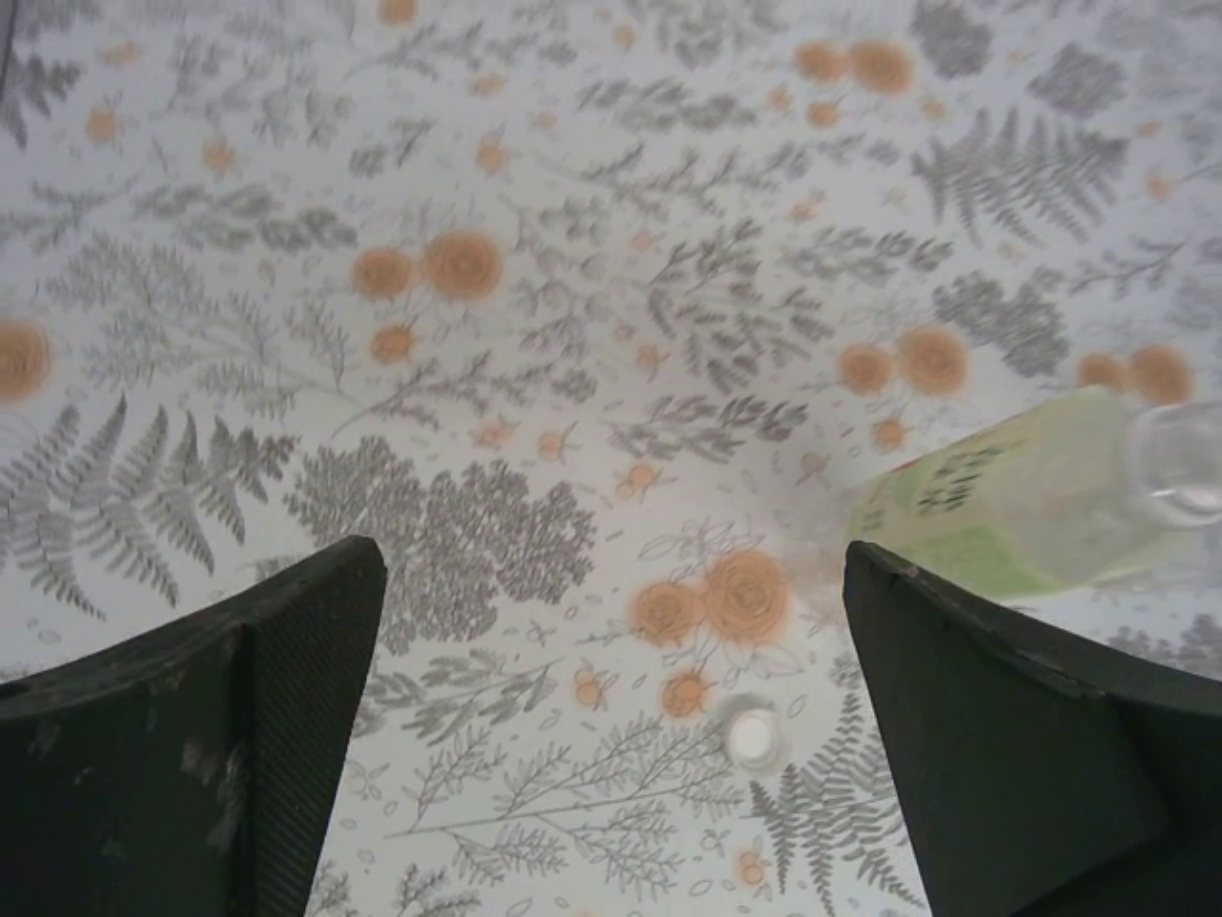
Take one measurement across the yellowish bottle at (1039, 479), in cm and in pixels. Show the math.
Physical size ≈ 5.5 cm
Endpoints: (1018, 415), (1076, 587)
Size in the image = √((1076 - 1018)² + (587 - 415)²) = 182 px
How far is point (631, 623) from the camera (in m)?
0.357
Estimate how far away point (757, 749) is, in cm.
34.9
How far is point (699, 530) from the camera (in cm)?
37.3
